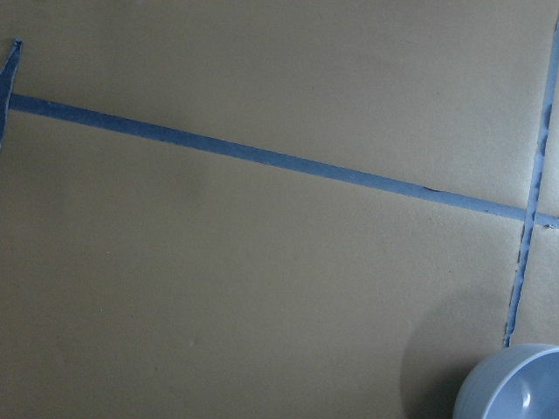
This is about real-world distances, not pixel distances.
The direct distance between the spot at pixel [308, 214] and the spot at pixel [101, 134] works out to 5.8 inches.
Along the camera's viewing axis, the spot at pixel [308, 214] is 11.6 inches out.
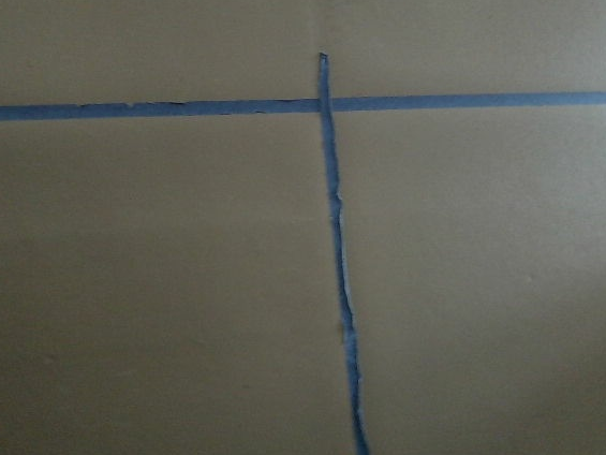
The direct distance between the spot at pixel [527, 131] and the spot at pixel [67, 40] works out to 13.9 inches.
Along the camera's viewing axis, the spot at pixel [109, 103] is 14.4 inches out.
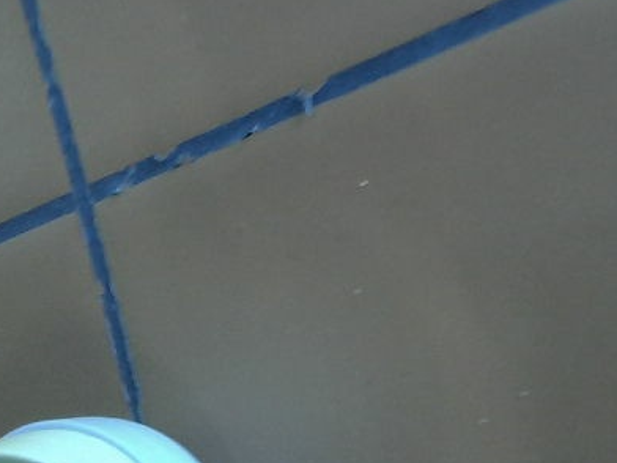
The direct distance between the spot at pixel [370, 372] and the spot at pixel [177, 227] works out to 4.4 inches.
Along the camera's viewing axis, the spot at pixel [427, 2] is 11.2 inches out.
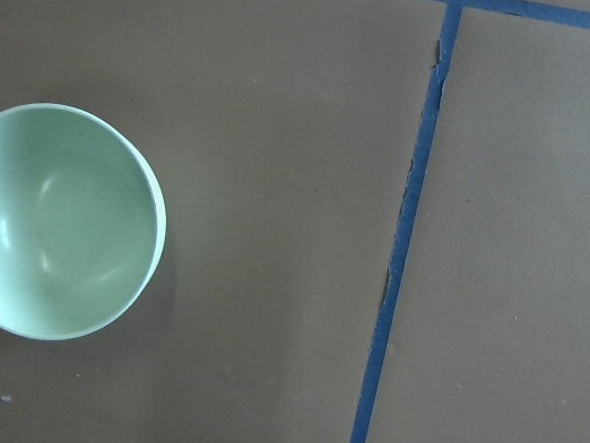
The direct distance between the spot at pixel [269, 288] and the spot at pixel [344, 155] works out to 4.0 inches.
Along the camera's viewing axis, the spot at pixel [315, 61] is 13.3 inches out.
